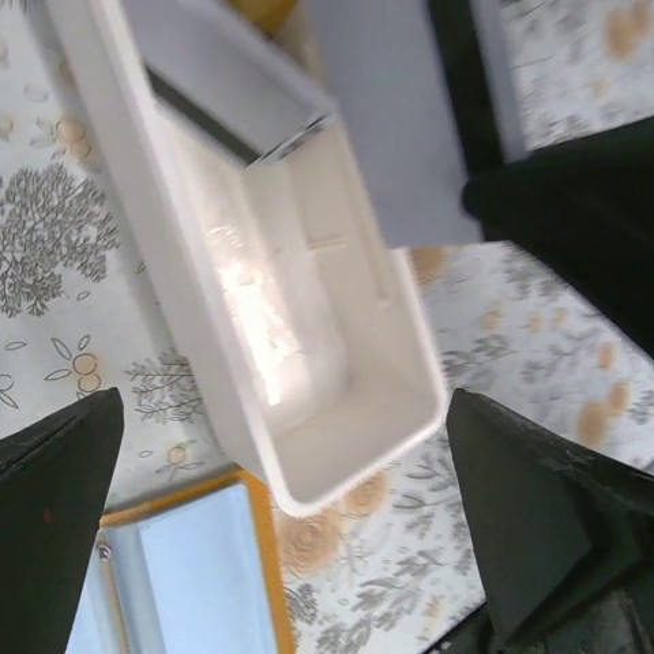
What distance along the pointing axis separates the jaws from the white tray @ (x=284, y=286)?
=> about 121 millimetres
